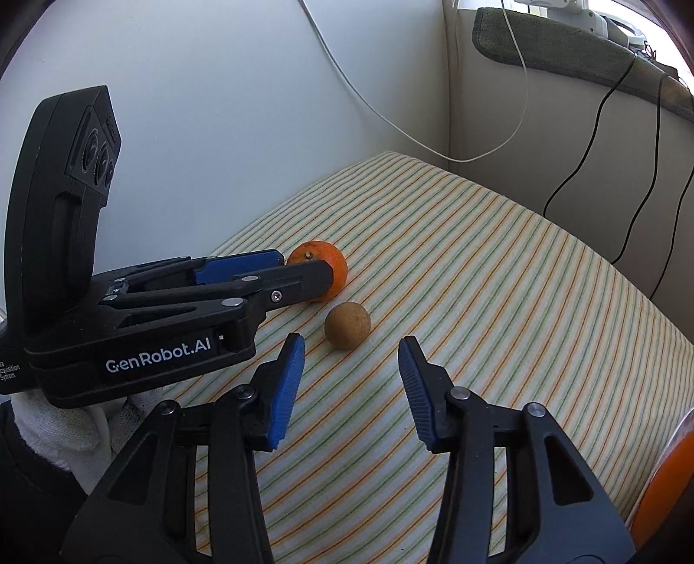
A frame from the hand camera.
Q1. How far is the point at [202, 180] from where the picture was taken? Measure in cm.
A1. 19.0 centimetres

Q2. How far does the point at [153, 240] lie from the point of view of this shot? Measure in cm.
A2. 18.4 centimetres

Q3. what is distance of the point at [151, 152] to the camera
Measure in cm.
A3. 14.6 centimetres

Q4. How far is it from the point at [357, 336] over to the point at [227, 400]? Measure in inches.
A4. 3.3 inches

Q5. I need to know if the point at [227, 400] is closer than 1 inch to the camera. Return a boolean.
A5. false

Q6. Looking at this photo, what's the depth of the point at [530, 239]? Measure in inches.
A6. 6.9 inches

